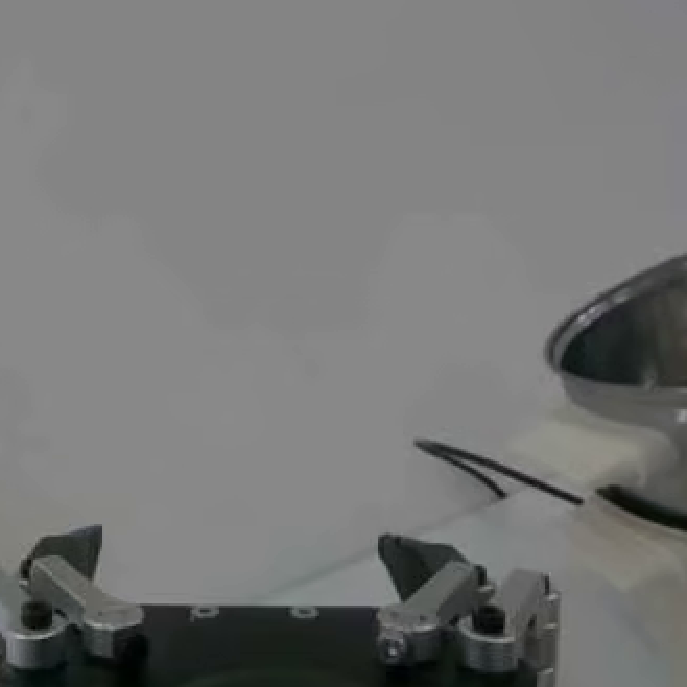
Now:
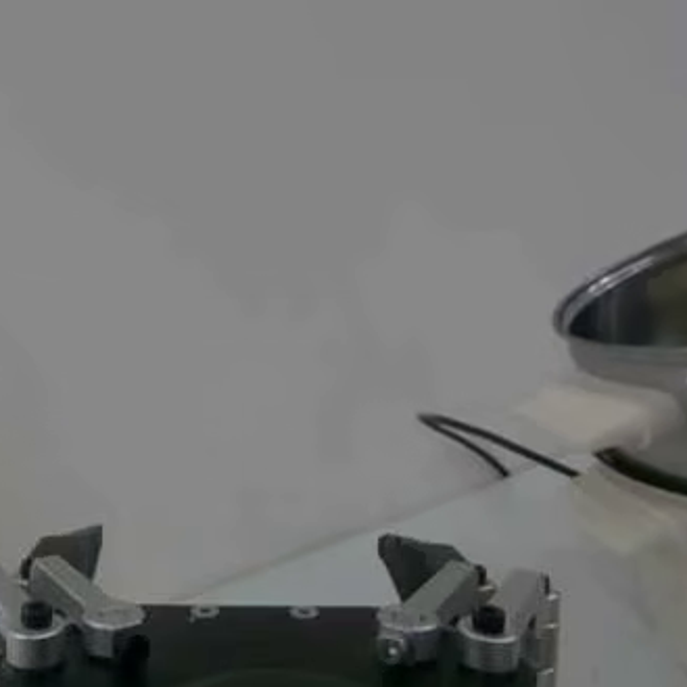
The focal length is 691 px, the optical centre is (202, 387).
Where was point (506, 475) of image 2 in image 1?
[503, 495]
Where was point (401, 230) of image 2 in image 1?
[390, 257]
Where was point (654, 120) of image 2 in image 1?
[633, 142]
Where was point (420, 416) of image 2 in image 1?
[415, 442]
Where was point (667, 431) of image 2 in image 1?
[662, 469]
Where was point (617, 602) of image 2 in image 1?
[618, 625]
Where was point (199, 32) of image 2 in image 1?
[184, 69]
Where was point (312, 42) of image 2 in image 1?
[295, 76]
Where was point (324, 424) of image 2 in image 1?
[320, 452]
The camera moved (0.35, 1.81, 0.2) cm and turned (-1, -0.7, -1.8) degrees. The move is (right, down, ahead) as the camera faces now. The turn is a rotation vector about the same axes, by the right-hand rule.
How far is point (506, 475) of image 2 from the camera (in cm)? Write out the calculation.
Match in image 1: (503, 495)
Lens distortion: small
Corrected for the turn = (503, 495) rotated by (1, 0.7, 1.8) degrees = (509, 493)
Disparity in y = 493 - 475 = 18 px
Pixels from centre = 493 - 387 = 106 px
Depth = (focal length * move down - pixels from centre * move ahead) / disparity = (691 * 1.81 - 106 * 0.2) / 18 = (1250.71 - 21.2) / 18 = 1229.51 / 18 = 68.3 cm
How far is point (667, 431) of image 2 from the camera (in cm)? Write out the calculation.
Match in image 1: (662, 469)
Lens distortion: small
Corrected for the turn = (662, 469) rotated by (1, 0.7, 1.8) degrees = (671, 472)
Disparity in y = 472 - 431 = 41 px
Pixels from centre = 472 - 387 = 85 px
Depth = (focal length * move down - pixels from centre * move ahead) / disparity = (691 * 1.81 - 85 * 0.2) / 41 = (1250.71 - 17) / 41 = 1233.71 / 41 = 30.1 cm
